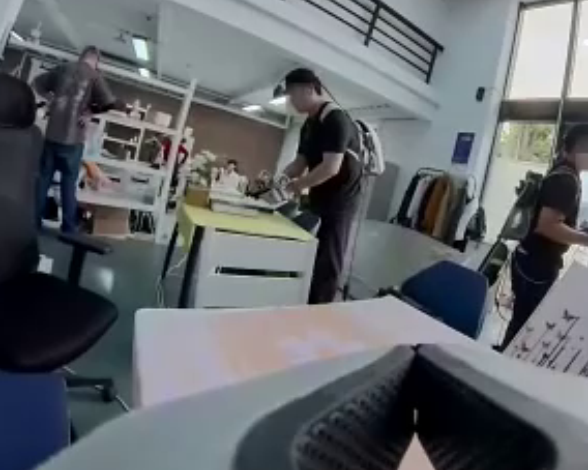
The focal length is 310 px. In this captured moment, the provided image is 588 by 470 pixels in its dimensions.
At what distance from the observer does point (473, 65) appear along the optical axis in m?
3.578

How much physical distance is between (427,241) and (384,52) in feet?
9.436

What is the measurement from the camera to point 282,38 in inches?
124.35

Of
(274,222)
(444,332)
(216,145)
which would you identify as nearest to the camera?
(444,332)

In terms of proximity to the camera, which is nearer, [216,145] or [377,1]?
[377,1]

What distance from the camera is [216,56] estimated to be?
4674mm

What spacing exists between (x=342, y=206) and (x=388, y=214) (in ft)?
10.318

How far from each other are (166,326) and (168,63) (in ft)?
20.747

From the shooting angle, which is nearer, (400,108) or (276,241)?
(276,241)

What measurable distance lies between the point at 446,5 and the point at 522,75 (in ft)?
6.937

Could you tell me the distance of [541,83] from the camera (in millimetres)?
2850

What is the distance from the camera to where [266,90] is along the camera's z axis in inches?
217.92

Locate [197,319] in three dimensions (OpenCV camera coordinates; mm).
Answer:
(-198, 170, 666)

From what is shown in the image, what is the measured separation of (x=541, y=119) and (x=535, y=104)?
23.8cm

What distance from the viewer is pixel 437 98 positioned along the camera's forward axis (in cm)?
410.7

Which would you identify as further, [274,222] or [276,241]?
[274,222]

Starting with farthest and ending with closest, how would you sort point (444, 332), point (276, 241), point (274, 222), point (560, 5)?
point (560, 5), point (274, 222), point (276, 241), point (444, 332)

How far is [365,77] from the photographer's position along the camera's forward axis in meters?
3.686

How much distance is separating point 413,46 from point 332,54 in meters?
1.653

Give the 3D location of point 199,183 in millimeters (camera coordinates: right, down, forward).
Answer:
(-585, -306, 2007)

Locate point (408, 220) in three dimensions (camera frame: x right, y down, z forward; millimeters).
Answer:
(1472, -174, 3899)

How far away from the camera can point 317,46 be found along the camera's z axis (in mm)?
3327

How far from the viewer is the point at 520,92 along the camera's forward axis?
10.272ft
